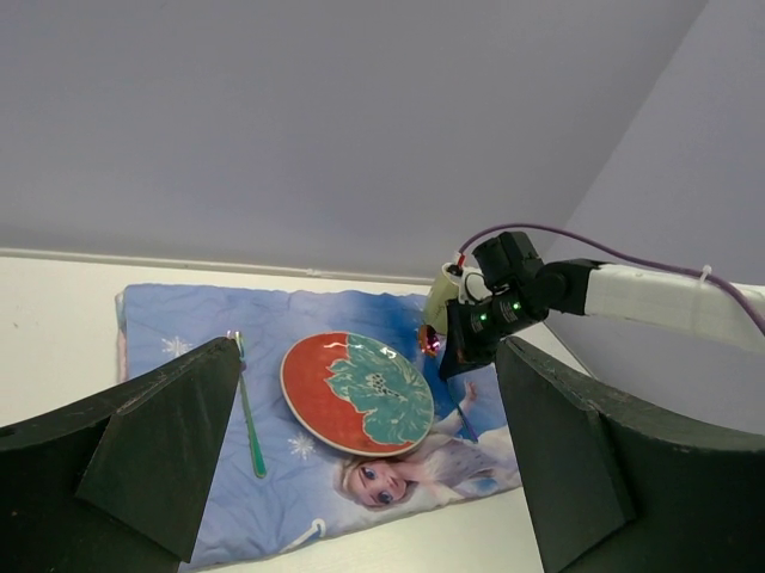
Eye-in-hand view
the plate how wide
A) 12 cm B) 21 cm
B
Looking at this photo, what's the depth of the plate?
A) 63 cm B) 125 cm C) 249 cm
A
